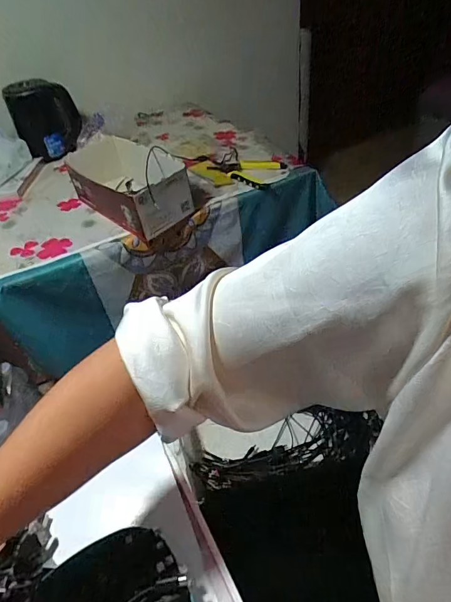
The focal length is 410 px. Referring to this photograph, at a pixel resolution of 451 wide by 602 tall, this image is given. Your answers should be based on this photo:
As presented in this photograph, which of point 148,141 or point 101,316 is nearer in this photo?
point 101,316

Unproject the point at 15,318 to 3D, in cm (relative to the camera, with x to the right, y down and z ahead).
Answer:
(-36.8, 3.1, 71.0)

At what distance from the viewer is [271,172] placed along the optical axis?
2.919ft

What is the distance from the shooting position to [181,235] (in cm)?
79.2

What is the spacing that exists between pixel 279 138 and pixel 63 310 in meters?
0.657

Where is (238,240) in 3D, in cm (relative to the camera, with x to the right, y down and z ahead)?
(2.8, -13.0, 87.4)

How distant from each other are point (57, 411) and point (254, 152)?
831mm

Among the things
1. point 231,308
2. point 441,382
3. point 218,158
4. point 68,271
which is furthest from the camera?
point 218,158

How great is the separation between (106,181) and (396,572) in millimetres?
830

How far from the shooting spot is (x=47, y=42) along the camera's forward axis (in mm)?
811

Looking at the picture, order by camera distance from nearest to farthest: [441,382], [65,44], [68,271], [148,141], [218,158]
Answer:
[441,382] < [68,271] < [65,44] < [218,158] < [148,141]

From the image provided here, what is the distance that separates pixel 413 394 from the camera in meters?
0.240

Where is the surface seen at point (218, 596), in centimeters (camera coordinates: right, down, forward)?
(-0.6, 25.9, 35.5)

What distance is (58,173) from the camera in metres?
0.953

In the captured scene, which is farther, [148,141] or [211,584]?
[148,141]

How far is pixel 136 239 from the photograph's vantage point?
2.421 feet

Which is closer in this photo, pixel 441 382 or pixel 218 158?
pixel 441 382

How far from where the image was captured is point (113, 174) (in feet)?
2.806

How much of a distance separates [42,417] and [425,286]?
26.3 centimetres

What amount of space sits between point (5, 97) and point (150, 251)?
1.739ft

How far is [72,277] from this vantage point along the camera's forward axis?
28.18 inches

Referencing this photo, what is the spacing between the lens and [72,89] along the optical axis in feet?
3.032

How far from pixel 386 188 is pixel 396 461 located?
188 mm
